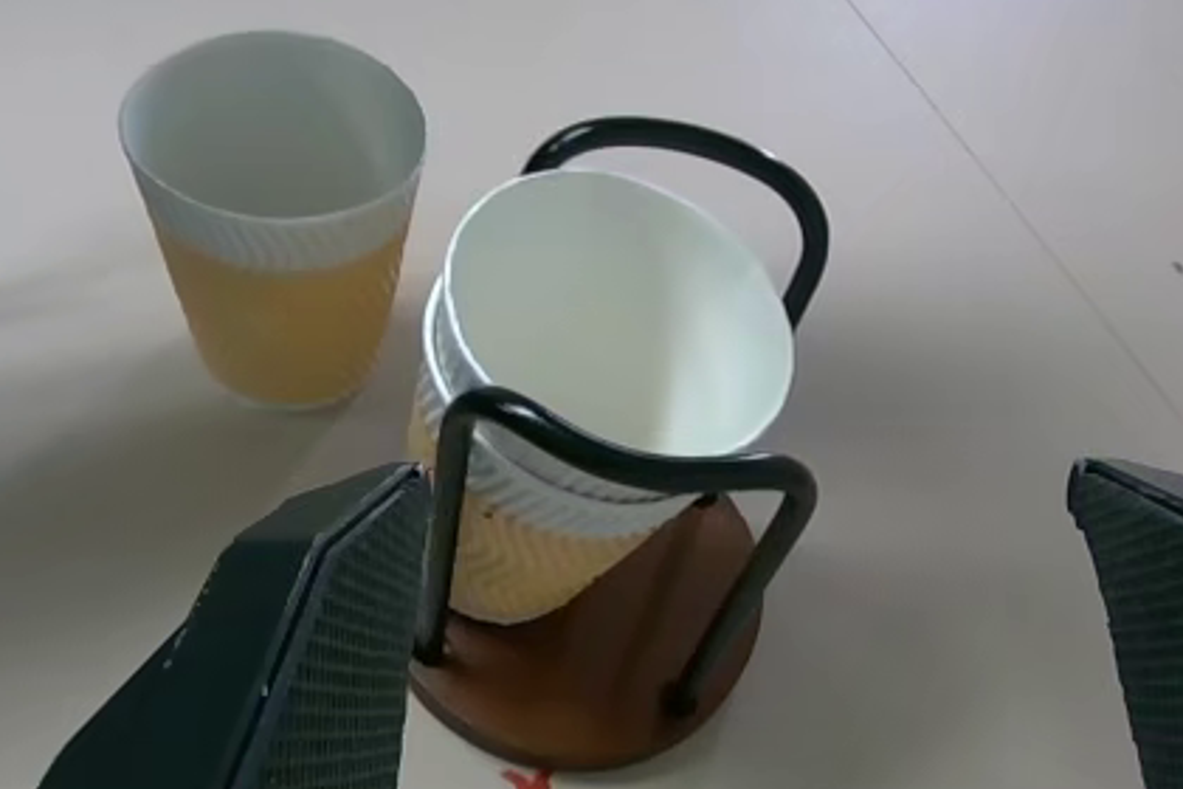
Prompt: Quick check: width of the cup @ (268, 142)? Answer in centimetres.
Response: 6.7 centimetres.

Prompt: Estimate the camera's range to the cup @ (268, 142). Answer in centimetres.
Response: 29.5 centimetres.

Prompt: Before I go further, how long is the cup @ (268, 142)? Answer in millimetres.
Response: 99 millimetres.

